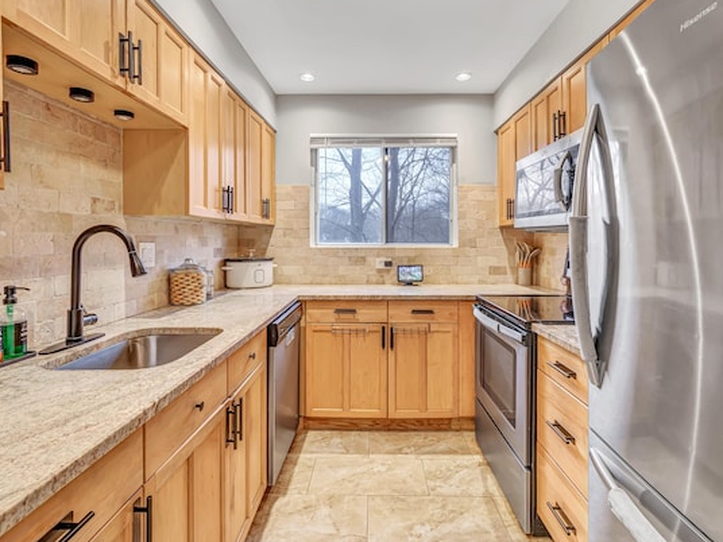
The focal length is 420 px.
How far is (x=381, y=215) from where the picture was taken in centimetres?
366

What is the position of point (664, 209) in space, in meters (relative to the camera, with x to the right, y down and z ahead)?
(0.63, -0.13, 0.87)

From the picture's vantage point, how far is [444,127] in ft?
11.6

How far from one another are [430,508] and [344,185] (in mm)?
2559

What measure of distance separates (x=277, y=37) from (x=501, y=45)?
141 centimetres

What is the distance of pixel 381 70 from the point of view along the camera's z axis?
3069 millimetres

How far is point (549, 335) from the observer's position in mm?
1673

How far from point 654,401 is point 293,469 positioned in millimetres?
2010

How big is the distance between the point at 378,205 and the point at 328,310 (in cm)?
121

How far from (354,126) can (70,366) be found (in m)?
2.80

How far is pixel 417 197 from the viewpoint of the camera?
12.0ft

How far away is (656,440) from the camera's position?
0.91m

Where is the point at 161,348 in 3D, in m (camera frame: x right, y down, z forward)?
(-0.82, 0.32, 1.74)

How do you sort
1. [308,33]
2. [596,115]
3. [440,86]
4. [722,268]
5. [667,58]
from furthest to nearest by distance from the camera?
1. [440,86]
2. [308,33]
3. [596,115]
4. [667,58]
5. [722,268]

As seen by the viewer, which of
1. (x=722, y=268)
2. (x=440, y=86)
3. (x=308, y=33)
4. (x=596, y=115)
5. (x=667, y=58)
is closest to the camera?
(x=722, y=268)

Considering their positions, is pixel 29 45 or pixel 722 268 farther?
pixel 29 45

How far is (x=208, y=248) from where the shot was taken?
2954mm

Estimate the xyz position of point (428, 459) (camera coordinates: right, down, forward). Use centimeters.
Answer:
(40, 113, 255)

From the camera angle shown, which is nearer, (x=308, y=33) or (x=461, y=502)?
(x=461, y=502)

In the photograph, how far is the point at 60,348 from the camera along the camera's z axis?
1404mm

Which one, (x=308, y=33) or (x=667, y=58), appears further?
(x=308, y=33)

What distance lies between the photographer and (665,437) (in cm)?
88

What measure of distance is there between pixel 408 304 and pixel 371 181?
1.31m
